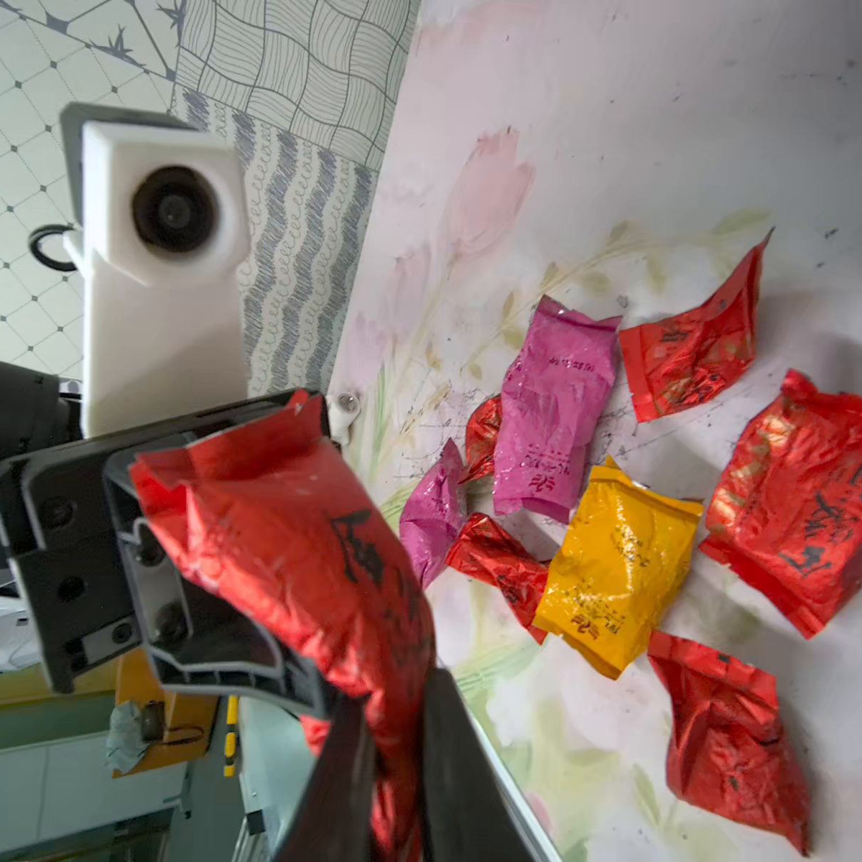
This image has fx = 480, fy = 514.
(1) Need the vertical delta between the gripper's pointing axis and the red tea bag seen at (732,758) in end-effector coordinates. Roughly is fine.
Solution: down by 13 cm
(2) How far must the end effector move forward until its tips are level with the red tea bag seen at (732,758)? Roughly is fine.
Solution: 7 cm
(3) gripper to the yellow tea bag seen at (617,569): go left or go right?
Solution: right
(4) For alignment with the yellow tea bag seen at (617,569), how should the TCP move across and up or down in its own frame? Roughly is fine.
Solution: right by 12 cm; down by 10 cm
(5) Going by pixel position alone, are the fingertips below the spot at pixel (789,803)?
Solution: no
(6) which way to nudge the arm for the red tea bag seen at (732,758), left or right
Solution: right
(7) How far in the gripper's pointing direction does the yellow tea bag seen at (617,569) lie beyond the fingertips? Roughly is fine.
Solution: 14 cm
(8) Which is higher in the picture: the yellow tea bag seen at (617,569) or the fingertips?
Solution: the yellow tea bag seen at (617,569)
